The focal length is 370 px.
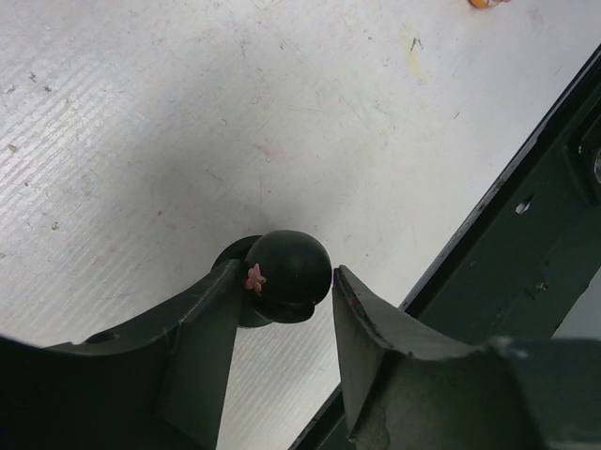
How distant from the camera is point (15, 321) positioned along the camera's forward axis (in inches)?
5.54

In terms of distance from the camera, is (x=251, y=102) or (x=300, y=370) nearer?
(x=251, y=102)

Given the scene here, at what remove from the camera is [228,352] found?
0.431 ft

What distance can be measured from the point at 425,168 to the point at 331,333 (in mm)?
109

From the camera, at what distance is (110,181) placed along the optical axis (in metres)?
0.15

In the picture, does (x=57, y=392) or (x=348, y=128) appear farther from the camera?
(x=348, y=128)

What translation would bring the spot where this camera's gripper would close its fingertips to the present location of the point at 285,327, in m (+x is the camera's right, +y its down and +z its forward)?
(-0.002, 0.035, 0.045)

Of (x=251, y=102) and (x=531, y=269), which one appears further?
(x=531, y=269)

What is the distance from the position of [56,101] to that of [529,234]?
0.967 ft

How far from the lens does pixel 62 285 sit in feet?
0.48

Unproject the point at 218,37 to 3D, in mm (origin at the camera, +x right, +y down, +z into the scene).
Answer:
(-33, -80, 153)

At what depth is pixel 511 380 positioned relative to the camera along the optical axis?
0.03 metres

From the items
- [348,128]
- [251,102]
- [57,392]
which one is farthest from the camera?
[348,128]

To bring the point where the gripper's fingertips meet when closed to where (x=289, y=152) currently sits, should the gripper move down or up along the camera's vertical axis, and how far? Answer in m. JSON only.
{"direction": "up", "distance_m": 0.054}

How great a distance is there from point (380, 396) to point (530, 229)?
255 mm

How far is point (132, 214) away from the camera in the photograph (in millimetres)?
152

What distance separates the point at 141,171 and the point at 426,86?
0.16m

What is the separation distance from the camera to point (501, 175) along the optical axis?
9.68 inches

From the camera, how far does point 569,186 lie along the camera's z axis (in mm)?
278

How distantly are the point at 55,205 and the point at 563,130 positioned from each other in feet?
1.03

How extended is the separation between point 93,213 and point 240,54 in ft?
0.29

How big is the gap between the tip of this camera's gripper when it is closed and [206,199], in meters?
0.05

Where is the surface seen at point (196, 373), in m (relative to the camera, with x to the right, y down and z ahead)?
(-0.026, 0.037, 0.093)

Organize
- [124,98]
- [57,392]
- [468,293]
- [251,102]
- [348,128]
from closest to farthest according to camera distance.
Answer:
[57,392], [124,98], [251,102], [348,128], [468,293]

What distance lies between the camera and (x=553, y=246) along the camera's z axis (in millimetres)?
282

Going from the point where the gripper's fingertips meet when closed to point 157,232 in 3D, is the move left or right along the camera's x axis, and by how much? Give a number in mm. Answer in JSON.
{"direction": "left", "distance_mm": 55}

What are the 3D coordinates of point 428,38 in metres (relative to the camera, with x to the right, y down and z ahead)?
(0.070, -0.103, 0.198)
